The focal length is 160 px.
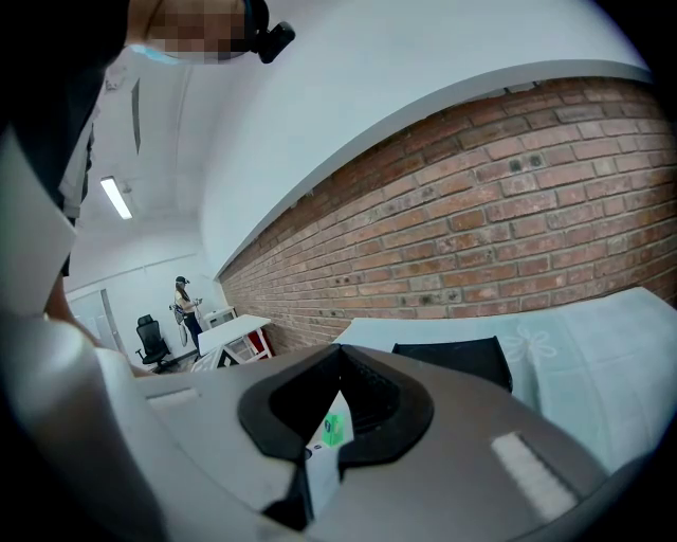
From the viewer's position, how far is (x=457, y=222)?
414 millimetres

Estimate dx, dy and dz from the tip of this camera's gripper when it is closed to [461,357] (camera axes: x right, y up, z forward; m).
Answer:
(0.251, -0.129, 0.147)

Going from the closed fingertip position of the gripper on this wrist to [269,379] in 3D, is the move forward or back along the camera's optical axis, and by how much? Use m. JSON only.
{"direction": "back", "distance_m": 0.047}

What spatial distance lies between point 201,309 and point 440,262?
14.481 ft

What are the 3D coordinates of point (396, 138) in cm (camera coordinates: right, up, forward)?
(18.8, 44.3, 44.4)

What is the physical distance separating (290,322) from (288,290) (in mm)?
314

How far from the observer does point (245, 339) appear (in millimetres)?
1163

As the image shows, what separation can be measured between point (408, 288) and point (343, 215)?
0.400 m

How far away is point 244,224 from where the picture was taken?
3.452 ft

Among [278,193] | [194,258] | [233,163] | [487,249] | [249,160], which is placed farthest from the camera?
[194,258]

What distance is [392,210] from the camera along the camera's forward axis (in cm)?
53.1

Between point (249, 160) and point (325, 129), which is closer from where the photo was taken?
point (325, 129)

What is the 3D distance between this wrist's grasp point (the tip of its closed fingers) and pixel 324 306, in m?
0.822

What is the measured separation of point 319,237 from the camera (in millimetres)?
787

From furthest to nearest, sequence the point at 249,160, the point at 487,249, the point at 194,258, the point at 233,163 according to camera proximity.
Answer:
1. the point at 194,258
2. the point at 233,163
3. the point at 249,160
4. the point at 487,249

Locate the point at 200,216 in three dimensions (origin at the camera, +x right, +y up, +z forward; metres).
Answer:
(-2.940, 1.066, 2.619)

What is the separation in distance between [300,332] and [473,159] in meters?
1.372

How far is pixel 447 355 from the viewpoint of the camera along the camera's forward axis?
0.908ft

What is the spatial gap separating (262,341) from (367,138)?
145.1cm

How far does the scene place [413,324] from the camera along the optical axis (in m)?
0.554

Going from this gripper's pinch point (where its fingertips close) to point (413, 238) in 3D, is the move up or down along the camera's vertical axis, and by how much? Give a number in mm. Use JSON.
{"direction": "up", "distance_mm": 151}

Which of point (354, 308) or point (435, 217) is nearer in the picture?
point (435, 217)

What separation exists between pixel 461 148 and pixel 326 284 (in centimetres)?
79.9

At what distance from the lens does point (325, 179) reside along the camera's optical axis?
0.672 metres

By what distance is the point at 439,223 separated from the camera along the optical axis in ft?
1.473

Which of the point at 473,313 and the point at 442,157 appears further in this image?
the point at 473,313

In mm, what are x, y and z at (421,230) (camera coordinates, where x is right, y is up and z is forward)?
(265, 123, 488)
